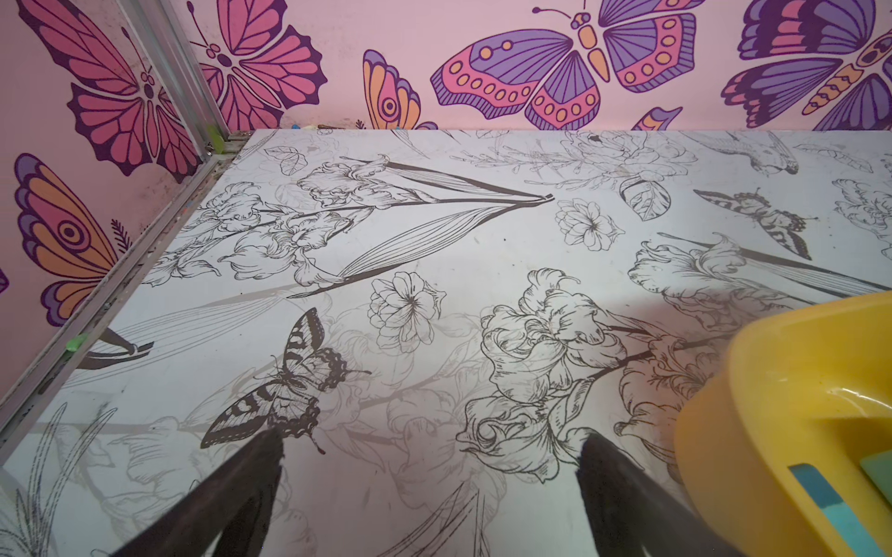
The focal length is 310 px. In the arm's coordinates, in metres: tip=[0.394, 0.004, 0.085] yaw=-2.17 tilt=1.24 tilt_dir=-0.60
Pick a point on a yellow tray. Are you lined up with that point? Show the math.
Yellow tray: pixel (794, 404)
Where the gripper would land if it went straight down: (438, 505)
Gap right in the picture: about 0.202 m
Gap up in the picture: about 0.041 m
Picture right, in the arm's axes = (cos(yaw), sin(yaw)) = (cos(-2.17), sin(-2.17)) = (-0.564, -0.826)
Picture up, in the arm's axes = (-sin(yaw), cos(yaw)) = (0.826, -0.564)
Move = gap right * picture right + gap up * picture up = 0.202 * (-0.564, -0.826) + 0.041 * (0.826, -0.564) = (-0.080, -0.190) m
Target = tip + move = (0.394, 0.004) + (-0.080, -0.190) = (0.314, -0.186) m
Distance to move = sqrt((-0.080)^2 + (-0.190)^2) = 0.206 m
Lined up (within 0.02 m)? 0.206 >= 0.02, so no
